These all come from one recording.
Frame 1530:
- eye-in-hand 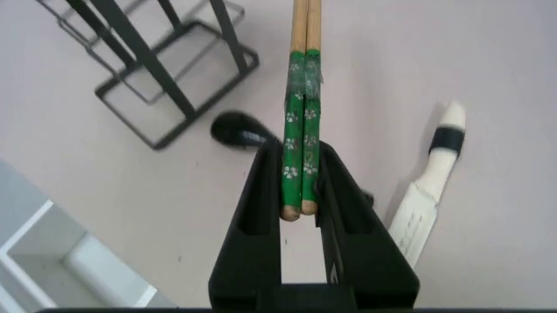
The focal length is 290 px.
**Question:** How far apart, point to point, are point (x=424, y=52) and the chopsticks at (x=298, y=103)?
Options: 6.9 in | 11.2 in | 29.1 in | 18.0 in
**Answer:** 11.2 in

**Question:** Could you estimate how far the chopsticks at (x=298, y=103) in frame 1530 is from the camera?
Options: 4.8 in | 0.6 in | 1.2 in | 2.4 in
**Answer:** 4.8 in

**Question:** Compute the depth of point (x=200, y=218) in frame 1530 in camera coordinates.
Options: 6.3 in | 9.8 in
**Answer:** 9.8 in

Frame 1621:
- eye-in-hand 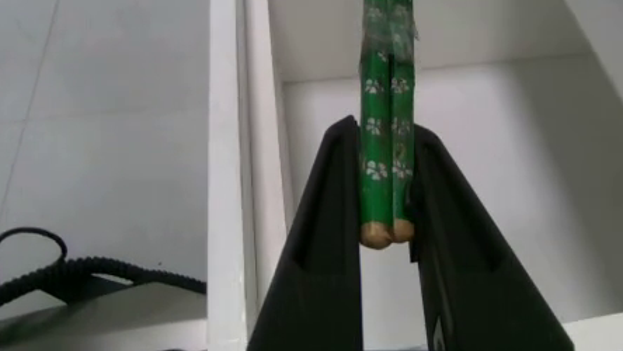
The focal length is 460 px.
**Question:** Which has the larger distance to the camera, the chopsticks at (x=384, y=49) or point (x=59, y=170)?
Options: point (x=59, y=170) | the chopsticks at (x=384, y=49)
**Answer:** point (x=59, y=170)

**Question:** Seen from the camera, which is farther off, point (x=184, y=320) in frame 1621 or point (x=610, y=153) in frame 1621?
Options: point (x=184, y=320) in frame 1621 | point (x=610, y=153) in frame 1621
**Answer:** point (x=184, y=320) in frame 1621

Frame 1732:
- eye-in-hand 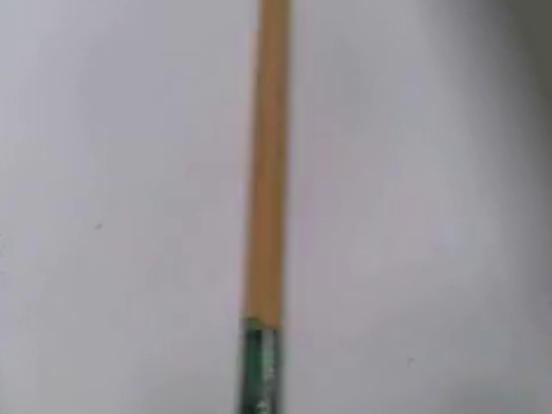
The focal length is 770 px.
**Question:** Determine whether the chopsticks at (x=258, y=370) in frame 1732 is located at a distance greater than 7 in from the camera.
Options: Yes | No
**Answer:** Yes

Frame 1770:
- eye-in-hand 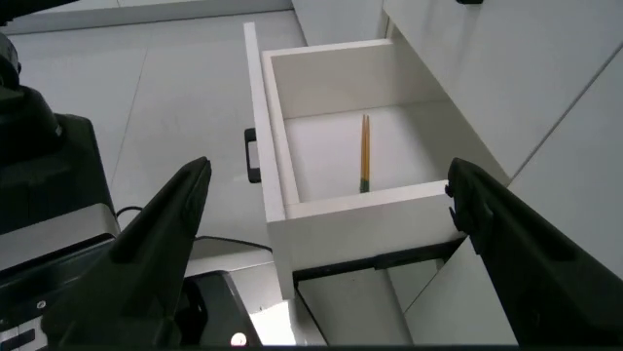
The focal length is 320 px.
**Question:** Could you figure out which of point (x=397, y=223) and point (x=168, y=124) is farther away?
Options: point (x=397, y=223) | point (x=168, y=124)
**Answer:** point (x=168, y=124)

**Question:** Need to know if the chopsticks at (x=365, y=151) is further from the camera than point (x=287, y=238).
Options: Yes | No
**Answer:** Yes

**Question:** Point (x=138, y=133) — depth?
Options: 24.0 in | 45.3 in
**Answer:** 45.3 in

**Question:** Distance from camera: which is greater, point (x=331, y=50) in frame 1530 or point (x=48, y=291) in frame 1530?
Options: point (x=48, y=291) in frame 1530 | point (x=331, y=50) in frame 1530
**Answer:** point (x=48, y=291) in frame 1530

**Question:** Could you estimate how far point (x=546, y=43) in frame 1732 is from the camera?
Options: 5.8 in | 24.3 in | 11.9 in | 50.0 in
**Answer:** 11.9 in

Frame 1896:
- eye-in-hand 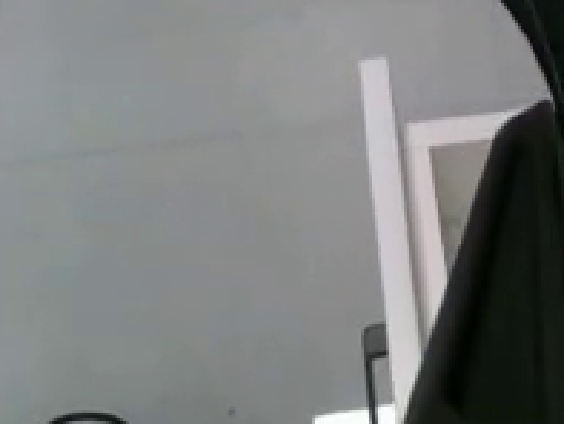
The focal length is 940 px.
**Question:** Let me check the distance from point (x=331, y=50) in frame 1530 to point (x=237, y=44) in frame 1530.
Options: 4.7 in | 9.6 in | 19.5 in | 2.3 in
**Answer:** 4.7 in

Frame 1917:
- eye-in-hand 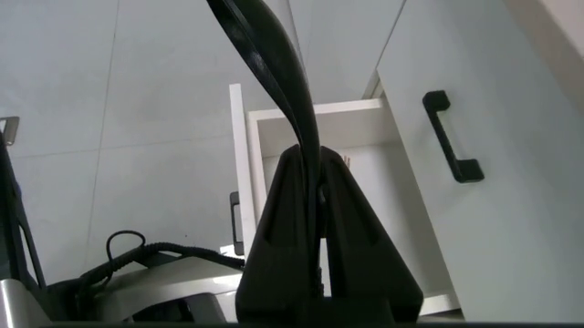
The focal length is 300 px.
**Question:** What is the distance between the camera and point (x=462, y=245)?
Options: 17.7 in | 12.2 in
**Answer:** 12.2 in

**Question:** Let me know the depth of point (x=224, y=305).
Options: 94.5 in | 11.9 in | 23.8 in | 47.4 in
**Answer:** 23.8 in

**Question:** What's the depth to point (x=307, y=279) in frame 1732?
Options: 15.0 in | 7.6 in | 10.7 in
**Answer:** 10.7 in

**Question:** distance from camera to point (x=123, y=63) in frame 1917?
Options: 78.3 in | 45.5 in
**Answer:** 45.5 in

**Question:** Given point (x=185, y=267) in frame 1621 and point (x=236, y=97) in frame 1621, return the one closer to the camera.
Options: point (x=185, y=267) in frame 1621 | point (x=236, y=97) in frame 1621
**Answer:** point (x=236, y=97) in frame 1621

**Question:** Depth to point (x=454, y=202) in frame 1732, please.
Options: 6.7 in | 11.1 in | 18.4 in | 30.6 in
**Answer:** 11.1 in

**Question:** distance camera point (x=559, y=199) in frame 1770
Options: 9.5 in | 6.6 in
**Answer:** 9.5 in

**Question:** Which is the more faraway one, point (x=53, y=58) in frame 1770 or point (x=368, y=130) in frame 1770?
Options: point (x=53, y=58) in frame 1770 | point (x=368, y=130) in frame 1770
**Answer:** point (x=53, y=58) in frame 1770

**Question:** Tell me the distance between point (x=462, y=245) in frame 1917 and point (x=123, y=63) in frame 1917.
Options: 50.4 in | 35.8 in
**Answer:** 50.4 in

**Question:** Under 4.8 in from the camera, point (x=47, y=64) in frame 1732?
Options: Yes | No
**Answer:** No

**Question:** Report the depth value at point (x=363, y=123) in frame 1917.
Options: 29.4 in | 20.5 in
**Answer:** 20.5 in

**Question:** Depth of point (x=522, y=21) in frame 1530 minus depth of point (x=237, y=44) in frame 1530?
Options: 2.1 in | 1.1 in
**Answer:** 2.1 in

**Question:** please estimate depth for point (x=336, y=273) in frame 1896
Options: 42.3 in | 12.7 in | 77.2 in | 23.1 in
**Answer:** 42.3 in

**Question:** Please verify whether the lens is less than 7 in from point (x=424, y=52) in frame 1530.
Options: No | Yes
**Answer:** No

